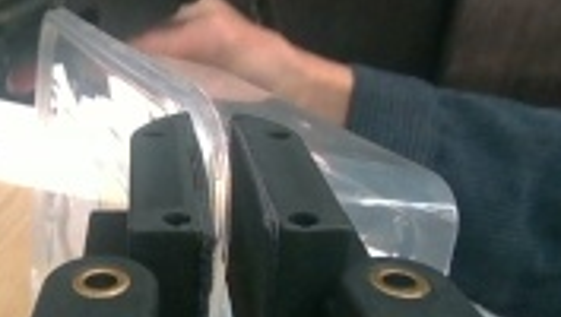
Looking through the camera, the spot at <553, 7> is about 128.2 cm away.
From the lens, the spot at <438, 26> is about 133.3 cm away.
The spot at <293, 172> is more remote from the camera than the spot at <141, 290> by 2.2 cm.
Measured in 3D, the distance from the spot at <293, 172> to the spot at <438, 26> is 129.5 cm.
